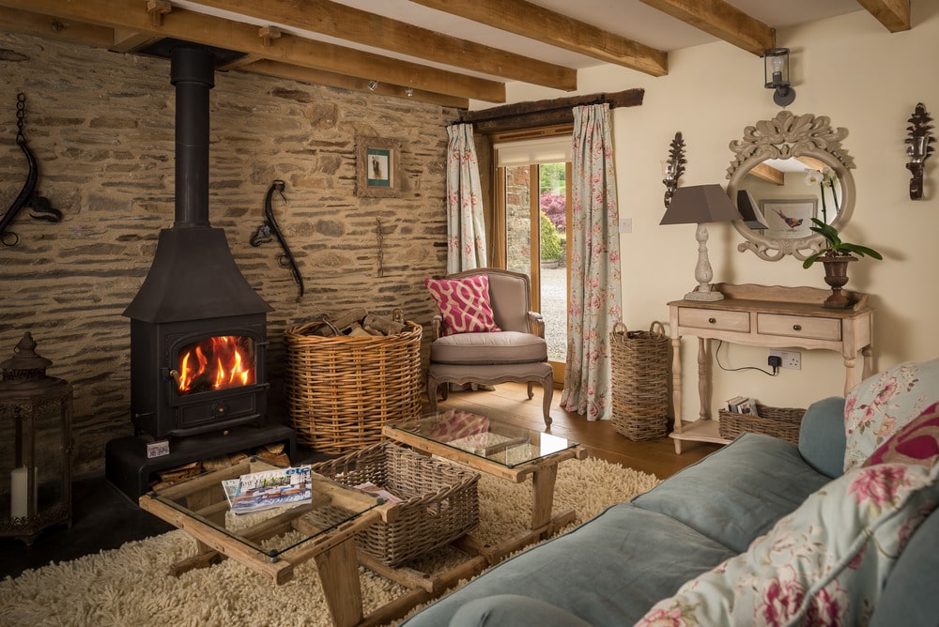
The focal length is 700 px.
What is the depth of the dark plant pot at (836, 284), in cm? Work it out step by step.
Opposite edges: (838, 255), (838, 308)
Physical span ≈ 27.5 cm
Span in pixels = 308 - 255 = 53 px
Depth = focal length × physical span / span in pixels = 700 × 27.5 / 53 = 363.2 cm
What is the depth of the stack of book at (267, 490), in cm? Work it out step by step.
Opposite edges: (225, 495), (312, 482)
Physical span ≈ 30.9 cm
Span in pixels = √((312 - 225)² + (495 - 482)²) = 88 px
Depth = focal length × physical span / span in pixels = 700 × 30.9 / 88 = 245.8 cm
